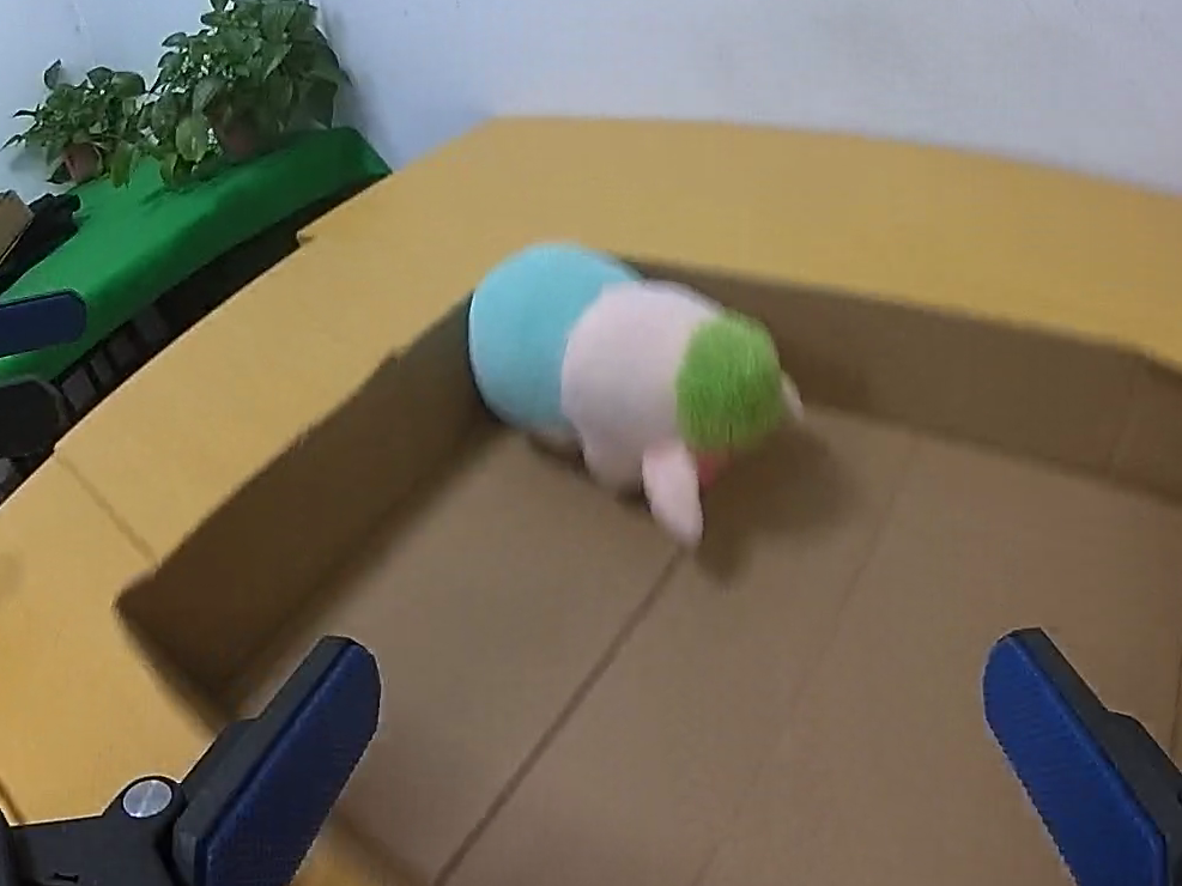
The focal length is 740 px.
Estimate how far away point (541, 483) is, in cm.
41.5
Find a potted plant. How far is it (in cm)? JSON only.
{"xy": [260, 70], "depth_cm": 96.9}
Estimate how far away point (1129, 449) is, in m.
0.344
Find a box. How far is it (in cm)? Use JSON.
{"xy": [713, 794], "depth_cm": 26.7}
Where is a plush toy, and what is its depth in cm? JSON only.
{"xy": [619, 366], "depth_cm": 36.2}
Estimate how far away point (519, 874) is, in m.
0.246
